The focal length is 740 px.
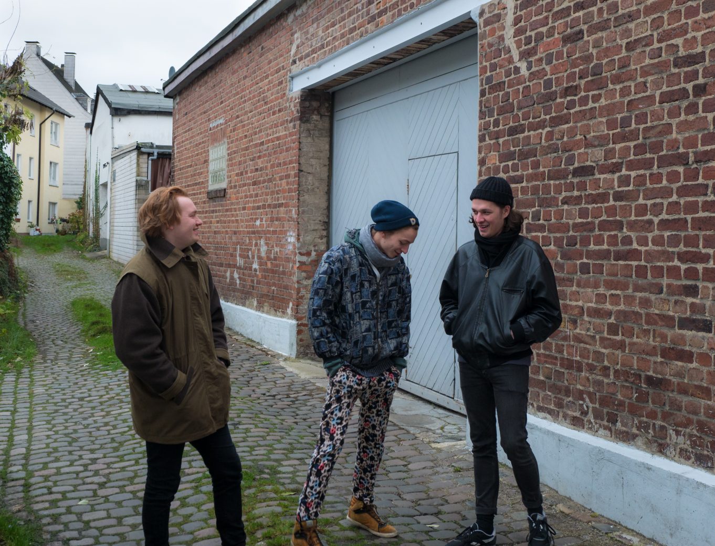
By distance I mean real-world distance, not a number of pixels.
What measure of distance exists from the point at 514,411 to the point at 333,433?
952 millimetres

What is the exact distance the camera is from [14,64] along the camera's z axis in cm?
1039

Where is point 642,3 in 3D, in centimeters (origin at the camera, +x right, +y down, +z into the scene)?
(168, -159, 438)

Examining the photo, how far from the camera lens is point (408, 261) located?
25.6 ft

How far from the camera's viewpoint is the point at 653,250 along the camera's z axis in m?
4.29

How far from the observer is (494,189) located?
12.7ft

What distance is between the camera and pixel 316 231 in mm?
9586

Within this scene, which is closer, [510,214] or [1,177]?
[510,214]

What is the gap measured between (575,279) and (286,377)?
14.7 ft

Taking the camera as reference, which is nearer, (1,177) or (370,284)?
(370,284)

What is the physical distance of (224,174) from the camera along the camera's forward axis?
12.1 meters

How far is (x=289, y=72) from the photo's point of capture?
384 inches

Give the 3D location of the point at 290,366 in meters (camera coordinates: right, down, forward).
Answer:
(-0.84, 1.16, 9.24)

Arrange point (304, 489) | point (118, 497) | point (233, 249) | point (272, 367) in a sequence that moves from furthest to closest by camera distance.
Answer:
point (233, 249) > point (272, 367) > point (118, 497) > point (304, 489)

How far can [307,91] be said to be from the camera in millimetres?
9406

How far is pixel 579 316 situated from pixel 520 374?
1.23 meters

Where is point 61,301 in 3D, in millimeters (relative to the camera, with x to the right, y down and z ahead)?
(-5897, 560, 14781)

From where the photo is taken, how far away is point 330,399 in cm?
397

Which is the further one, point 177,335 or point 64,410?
point 64,410

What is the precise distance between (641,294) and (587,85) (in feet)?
4.63

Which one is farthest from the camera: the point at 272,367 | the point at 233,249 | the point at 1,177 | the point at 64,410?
the point at 1,177

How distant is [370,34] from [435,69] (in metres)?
0.88

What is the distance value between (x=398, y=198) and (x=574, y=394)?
11.9 ft
